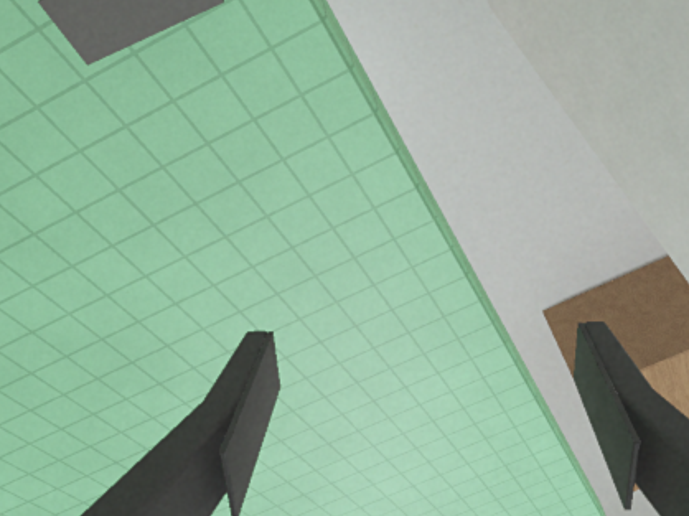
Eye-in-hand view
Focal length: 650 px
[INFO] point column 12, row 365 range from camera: 300 millimeters
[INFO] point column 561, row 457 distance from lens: 410 millimeters
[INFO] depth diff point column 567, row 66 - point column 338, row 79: 501 millimeters
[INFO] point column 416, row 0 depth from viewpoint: 1151 millimeters
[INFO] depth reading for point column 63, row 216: 252 millimeters
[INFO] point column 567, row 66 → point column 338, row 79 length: 585 millimeters
